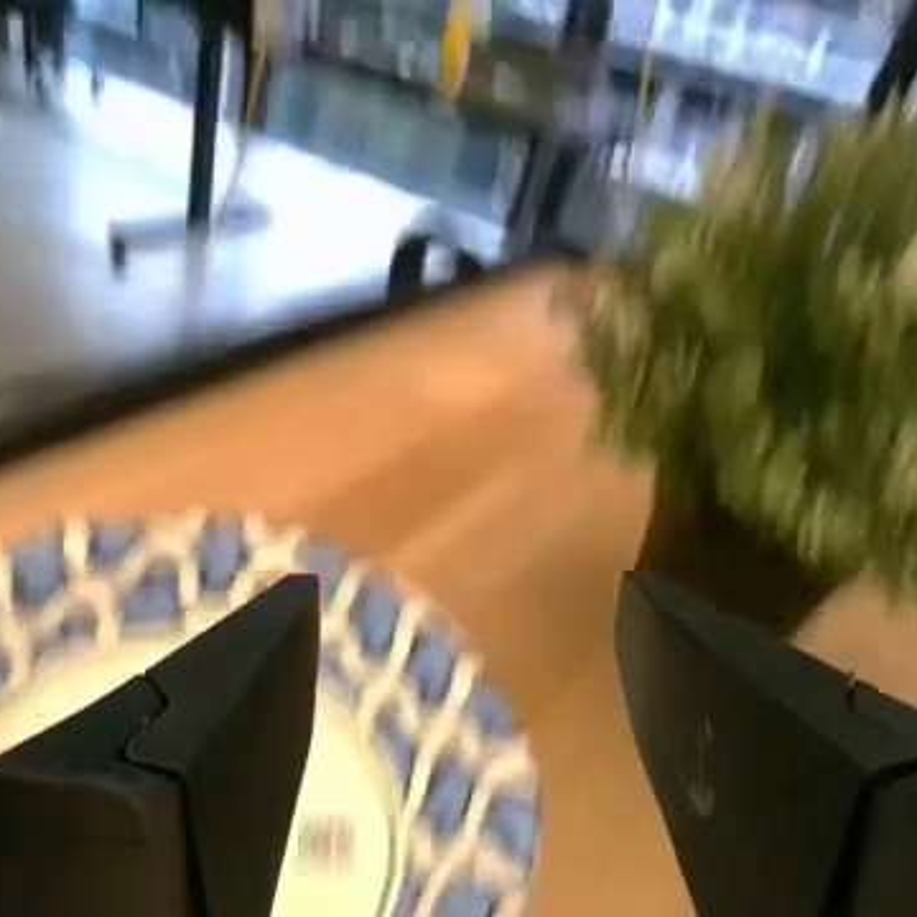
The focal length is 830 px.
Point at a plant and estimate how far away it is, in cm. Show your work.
Pixel: (867, 340)
Endpoints: (871, 121), (887, 585)
Size in the image = sqrt((887 - 871)^2 + (585 - 121)^2) = 464 px
Actual size ≈ 13.6 cm
Depth = focal length * actual size / size in the image = 830 * 13.6 / 464 = 24.3 cm
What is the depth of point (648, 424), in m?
0.26
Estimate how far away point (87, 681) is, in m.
0.26
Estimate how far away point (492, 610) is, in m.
0.34
